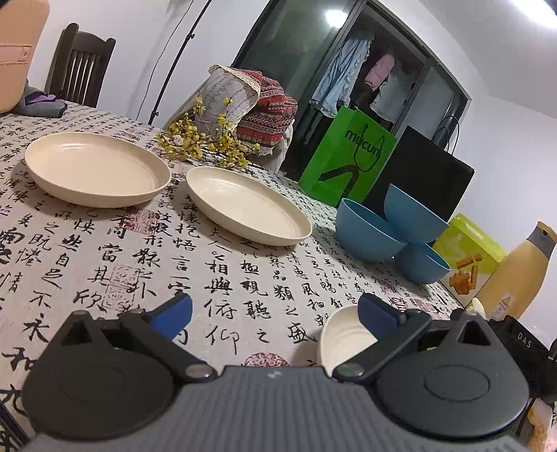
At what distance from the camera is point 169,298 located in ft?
0.616

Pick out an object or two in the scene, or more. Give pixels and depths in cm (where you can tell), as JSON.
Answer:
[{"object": "chair", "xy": [80, 66]}, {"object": "black bag", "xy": [421, 177], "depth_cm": 68.5}, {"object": "yellow bottle", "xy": [515, 271]}, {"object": "yellow-green box", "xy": [467, 253], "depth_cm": 60.0}, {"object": "green bag", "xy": [348, 156], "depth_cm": 67.8}]

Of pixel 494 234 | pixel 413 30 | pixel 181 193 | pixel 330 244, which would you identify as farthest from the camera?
pixel 494 234

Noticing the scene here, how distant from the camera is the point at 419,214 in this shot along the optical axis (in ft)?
1.371

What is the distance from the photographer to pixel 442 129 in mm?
2428

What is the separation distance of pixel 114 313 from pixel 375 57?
3312mm

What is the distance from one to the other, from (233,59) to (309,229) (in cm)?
186.2

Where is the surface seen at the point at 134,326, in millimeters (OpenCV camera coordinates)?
(-50, 34, 78)

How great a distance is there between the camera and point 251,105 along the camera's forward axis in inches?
39.75

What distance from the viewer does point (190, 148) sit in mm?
474

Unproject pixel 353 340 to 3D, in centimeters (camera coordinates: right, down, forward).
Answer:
(8.1, 11.4, 24.7)

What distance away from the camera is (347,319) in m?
0.246

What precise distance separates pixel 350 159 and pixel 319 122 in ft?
8.052

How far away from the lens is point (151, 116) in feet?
5.014

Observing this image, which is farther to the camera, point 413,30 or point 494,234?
point 494,234

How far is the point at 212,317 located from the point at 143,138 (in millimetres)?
475

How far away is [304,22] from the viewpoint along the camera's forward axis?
5.486 ft

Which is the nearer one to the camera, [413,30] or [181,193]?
[181,193]
